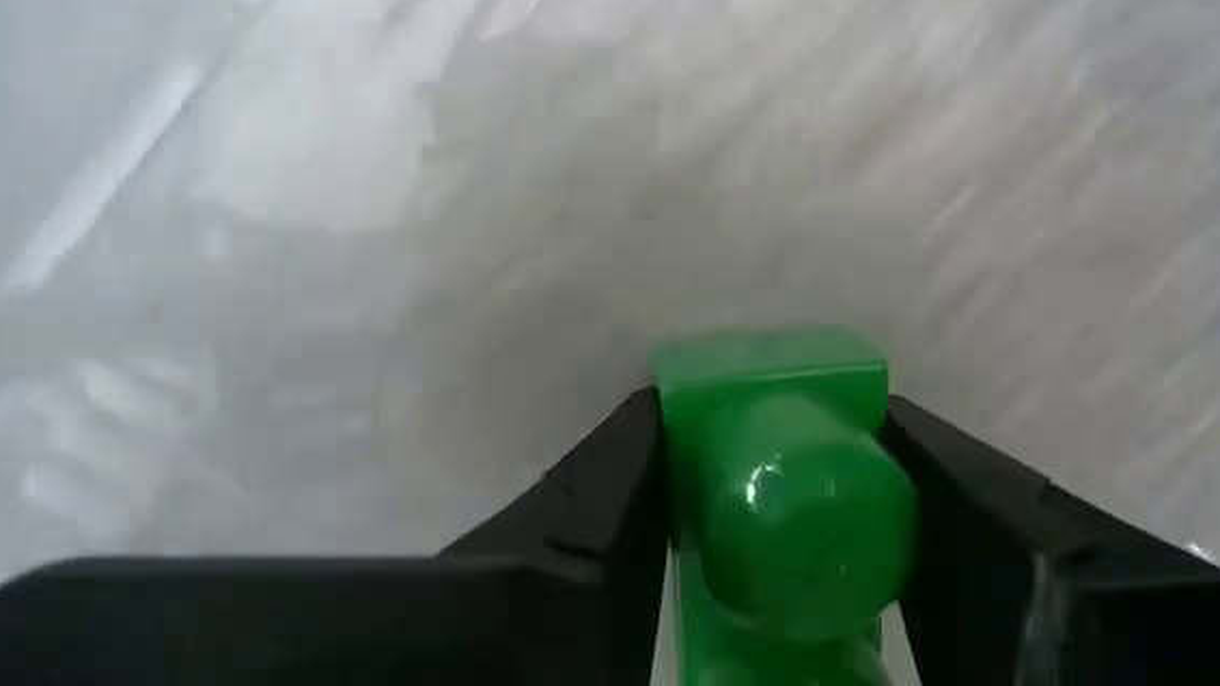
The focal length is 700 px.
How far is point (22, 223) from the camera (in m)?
0.084
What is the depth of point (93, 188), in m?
0.085
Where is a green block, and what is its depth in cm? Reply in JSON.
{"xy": [794, 495], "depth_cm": 7.4}
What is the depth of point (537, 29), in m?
0.091
